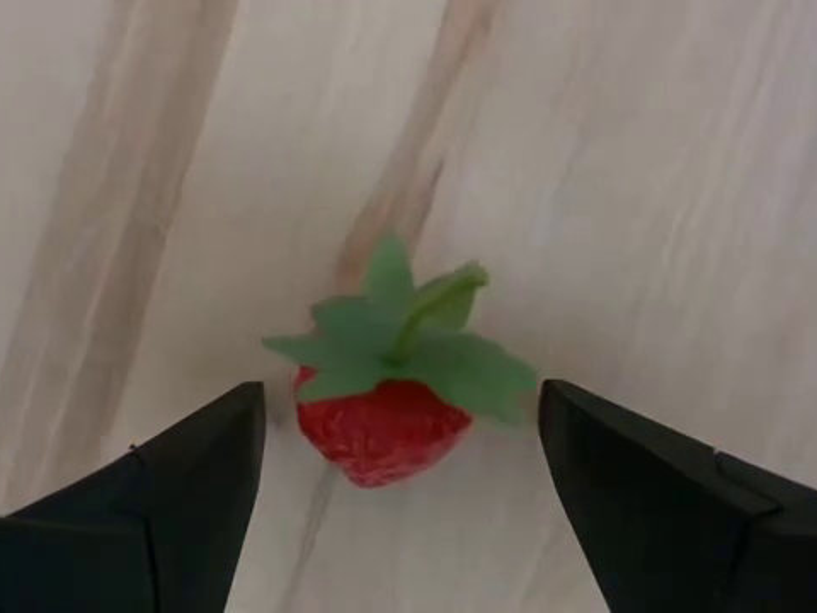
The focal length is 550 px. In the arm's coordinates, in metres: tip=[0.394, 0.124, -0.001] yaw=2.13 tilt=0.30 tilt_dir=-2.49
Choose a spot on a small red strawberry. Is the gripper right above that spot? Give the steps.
Small red strawberry: pixel (400, 377)
Spot straight below the gripper: (400, 402)
Offset right in the picture ≈ -0.001 m
Offset up in the picture ≈ 0.010 m
Picture right, in the arm's axes = (cos(yaw), sin(yaw)) = (cos(2.13), sin(2.13)) = (-0.531, 0.848)
Picture up, in the arm's axes = (-sin(yaw), cos(yaw)) = (-0.848, -0.531)
Move = offset right × picture right + offset up × picture up = -0.001 × (-0.531, 0.848) + 0.010 × (-0.848, -0.531) = (-0.008, -0.006) m
Target = tip + move = (0.394, 0.124) + (-0.008, -0.006) = (0.386, 0.118) m
Length of the move = √((-0.008)² + (-0.006)²) = 0.010 m
Lined up (within 0.02 m)? 0.010 < 0.02, so yes
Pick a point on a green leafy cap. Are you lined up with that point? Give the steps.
Green leafy cap: pixel (388, 334)
Spot straight below the gripper: (400, 402)
Offset right in the picture ≈ -0.003 m
Offset up in the picture ≈ 0.016 m
Picture right, in the arm's axes = (cos(yaw), sin(yaw)) = (cos(2.13), sin(2.13)) = (-0.531, 0.848)
Picture up, in the arm's axes = (-sin(yaw), cos(yaw)) = (-0.848, -0.531)
Move = offset right × picture right + offset up × picture up = -0.003 × (-0.531, 0.848) + 0.016 × (-0.848, -0.531) = (-0.012, -0.011) m
Target = tip + move = (0.394, 0.124) + (-0.012, -0.011) = (0.382, 0.113) m
Length of the move = √((-0.012)² + (-0.011)²) = 0.016 m
Lined up (within 0.02 m)? 0.016 < 0.02, so yes
